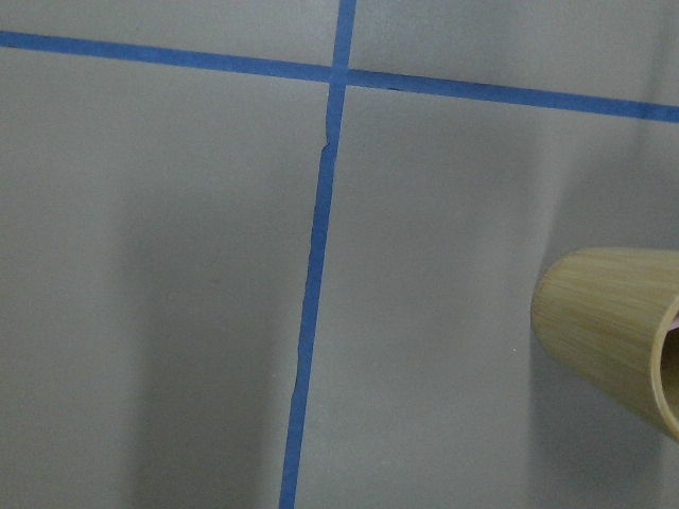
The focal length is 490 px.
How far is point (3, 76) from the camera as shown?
315 millimetres

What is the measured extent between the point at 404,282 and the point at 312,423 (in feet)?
0.364

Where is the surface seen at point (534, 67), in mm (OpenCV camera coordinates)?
(121, -117, 308)

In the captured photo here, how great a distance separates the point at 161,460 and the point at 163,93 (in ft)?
0.789

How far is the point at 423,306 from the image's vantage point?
0.317 metres

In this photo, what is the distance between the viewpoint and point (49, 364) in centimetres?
32.4

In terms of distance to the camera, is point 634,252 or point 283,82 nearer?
point 634,252

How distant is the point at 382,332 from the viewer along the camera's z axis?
0.319 m

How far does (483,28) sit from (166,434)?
333mm

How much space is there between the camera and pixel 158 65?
31.2 cm

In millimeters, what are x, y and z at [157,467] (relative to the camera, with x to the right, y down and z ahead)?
(-122, 143, 326)

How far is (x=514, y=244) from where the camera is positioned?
1.030 ft

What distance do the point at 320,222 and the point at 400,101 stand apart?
0.092 m

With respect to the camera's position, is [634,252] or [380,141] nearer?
[634,252]

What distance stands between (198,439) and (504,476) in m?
0.203

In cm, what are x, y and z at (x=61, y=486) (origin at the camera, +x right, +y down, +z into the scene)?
(-18.8, 15.7, 32.8)

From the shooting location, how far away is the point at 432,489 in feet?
1.062

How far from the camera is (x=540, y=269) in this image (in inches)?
12.38

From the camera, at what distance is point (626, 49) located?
12.05 inches

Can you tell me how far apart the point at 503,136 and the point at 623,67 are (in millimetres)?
86
